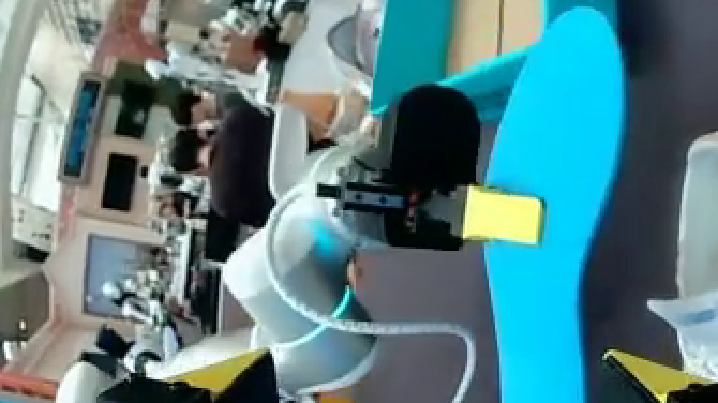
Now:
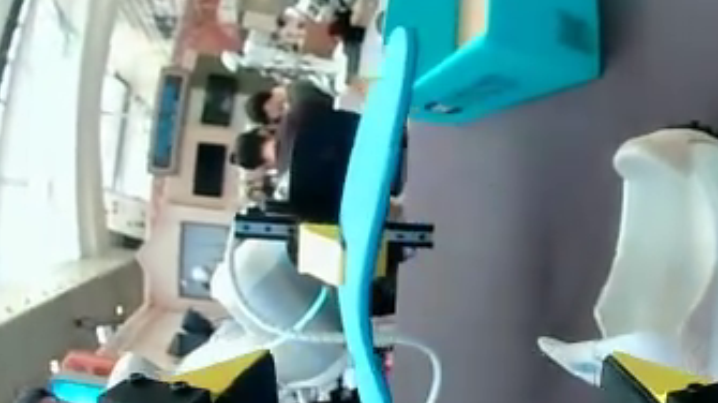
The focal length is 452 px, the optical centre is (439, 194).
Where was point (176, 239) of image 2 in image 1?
[83, 252]
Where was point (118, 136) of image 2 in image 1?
[29, 141]
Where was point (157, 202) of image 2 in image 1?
[66, 213]
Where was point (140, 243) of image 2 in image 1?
[45, 255]
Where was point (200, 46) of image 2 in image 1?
[120, 53]
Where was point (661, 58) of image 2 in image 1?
[686, 79]
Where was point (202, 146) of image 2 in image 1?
[114, 157]
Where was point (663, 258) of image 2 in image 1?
out of view
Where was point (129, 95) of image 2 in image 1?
[43, 99]
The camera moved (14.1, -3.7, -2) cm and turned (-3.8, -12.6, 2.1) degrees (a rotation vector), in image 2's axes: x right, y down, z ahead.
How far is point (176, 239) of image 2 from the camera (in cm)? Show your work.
In image 1: (83, 252)
Lens distortion: too large to triangulate
Depth by eye ~ 617.5 cm
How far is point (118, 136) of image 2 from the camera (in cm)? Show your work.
In image 1: (29, 141)
Lens distortion: too large to triangulate
Depth by eye ~ 592.8 cm
